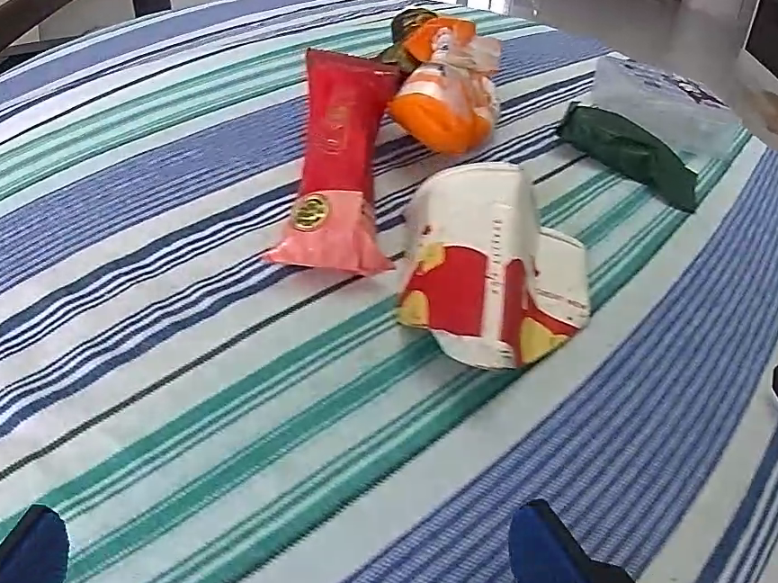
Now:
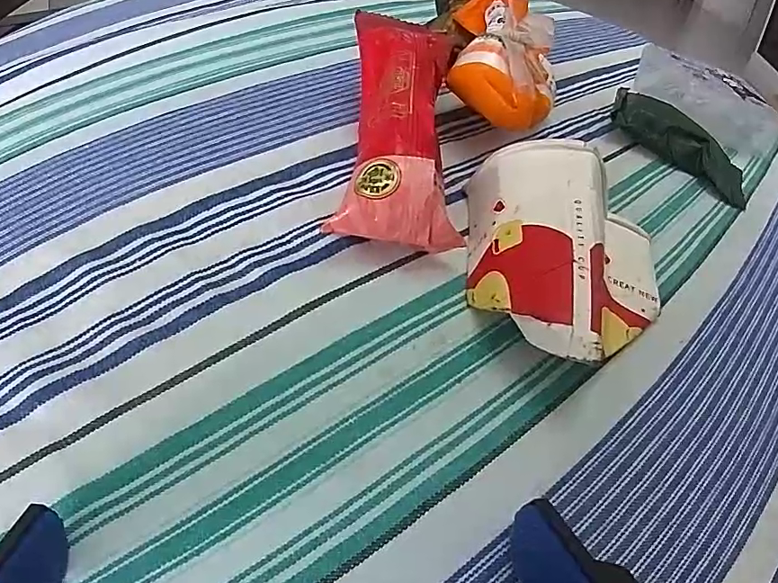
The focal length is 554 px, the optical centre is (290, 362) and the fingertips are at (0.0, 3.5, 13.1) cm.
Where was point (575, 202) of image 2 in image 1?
[494, 222]
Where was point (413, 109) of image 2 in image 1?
[348, 144]
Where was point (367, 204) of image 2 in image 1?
[301, 236]
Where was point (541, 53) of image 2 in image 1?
[486, 76]
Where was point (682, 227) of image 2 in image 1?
[623, 234]
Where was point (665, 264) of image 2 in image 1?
[600, 272]
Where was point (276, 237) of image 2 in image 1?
[227, 268]
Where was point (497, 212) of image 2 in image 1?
[425, 236]
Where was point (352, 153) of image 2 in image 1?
[298, 187]
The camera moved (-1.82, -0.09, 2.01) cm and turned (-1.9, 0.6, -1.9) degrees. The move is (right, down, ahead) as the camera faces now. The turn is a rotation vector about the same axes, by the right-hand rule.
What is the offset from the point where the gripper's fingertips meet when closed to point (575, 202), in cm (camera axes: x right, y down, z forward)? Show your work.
In image 1: (494, 222)
Lens distortion: too large to triangulate
Depth by eye ≈ 13.8 cm
Right of the camera ≈ 8.1 cm
Down from the camera ≈ -4.5 cm
Offset = (right, down, depth) − fingertips = (8.1, -4.5, 13.8) − (0.0, 3.5, 13.1) = (8.1, -8.0, 0.7) cm
Between the fingers? no
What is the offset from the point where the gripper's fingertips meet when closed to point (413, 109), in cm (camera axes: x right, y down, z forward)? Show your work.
In image 1: (348, 144)
Lens distortion: too large to triangulate
Depth by eye ≈ 15.8 cm
Right of the camera ≈ 3.9 cm
Down from the camera ≈ -7.9 cm
Offset = (right, down, depth) − fingertips = (3.9, -7.9, 15.8) − (0.0, 3.5, 13.1) = (3.9, -11.4, 2.7) cm
Between the fingers? no
